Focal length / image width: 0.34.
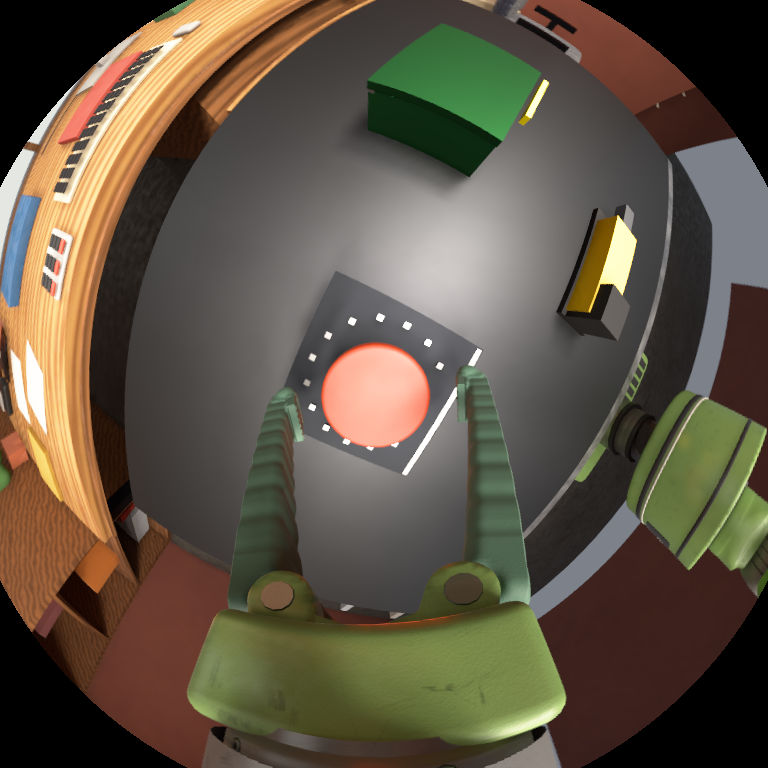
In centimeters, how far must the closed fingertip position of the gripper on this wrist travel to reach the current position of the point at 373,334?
6.9

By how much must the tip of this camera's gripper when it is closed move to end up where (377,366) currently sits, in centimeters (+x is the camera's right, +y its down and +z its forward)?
(0.0, -2.7, -1.0)

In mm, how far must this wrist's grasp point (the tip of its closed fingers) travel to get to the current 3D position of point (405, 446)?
98

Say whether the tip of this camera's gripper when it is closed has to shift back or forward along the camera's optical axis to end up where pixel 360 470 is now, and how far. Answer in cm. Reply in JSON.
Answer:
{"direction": "forward", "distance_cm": 15.0}

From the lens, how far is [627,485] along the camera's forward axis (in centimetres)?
158.6

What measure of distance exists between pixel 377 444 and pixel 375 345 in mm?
94

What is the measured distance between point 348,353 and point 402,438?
0.095 meters

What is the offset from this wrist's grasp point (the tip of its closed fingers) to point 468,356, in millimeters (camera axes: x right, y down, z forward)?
(99, -42, 42)

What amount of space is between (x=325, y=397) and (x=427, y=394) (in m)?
0.092

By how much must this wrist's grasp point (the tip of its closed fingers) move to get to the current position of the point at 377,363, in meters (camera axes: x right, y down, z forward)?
(0.000, -0.029, -0.010)

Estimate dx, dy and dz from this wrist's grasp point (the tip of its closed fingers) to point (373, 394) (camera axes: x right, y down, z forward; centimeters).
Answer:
(-0.4, -0.2, -0.3)

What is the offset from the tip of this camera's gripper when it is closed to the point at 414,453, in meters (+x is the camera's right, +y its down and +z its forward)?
(0.043, 0.072, 0.072)

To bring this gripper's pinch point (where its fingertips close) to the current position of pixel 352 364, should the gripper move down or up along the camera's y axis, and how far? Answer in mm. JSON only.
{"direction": "up", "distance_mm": 29}

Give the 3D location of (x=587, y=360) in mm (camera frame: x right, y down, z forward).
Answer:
(354, -41, 355)

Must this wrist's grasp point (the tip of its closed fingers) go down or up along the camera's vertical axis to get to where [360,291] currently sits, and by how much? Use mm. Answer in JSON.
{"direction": "up", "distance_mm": 105}

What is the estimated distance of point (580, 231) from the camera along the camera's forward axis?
29.1 cm

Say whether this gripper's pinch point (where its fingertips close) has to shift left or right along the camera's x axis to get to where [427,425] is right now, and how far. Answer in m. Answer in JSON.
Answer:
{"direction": "right", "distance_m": 0.056}

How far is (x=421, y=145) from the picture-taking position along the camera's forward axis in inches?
9.46

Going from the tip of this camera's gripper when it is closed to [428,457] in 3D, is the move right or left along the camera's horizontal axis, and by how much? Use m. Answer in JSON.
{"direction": "right", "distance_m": 0.074}

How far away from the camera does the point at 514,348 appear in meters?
0.342
